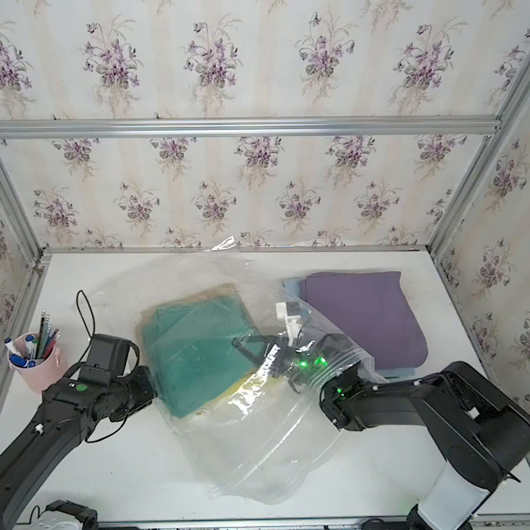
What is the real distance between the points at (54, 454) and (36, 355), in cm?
43.7
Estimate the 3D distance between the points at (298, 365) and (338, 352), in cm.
9.4
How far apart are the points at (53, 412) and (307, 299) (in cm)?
63.2
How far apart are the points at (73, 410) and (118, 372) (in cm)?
12.4
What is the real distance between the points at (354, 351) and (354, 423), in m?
0.121
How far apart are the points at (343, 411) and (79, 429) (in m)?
0.416
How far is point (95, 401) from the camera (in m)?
0.590
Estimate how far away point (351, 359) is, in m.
0.667
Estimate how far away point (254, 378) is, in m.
0.730
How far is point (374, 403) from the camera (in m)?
0.636
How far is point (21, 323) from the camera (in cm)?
108.4
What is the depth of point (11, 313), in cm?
113.7
